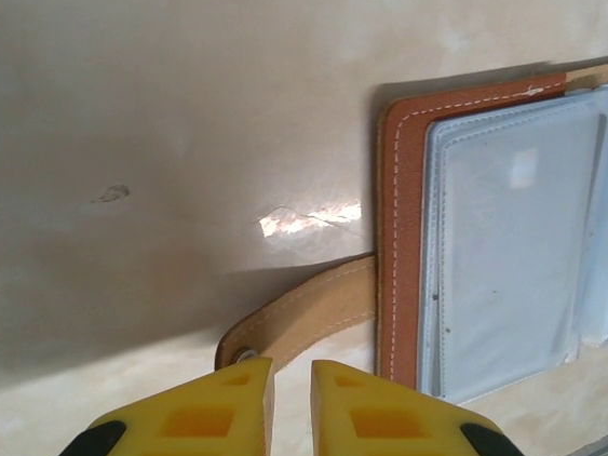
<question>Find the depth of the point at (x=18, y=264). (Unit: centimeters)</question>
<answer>8.3 centimetres</answer>
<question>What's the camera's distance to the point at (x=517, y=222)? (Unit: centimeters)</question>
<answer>12.3 centimetres</answer>
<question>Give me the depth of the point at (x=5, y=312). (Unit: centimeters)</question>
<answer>8.6 centimetres</answer>
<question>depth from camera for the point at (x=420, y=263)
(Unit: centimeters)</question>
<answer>11.7 centimetres</answer>
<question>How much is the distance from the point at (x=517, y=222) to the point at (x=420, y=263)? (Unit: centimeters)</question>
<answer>3.2 centimetres</answer>
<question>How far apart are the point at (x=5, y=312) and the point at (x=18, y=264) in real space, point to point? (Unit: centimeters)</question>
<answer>1.2 centimetres</answer>
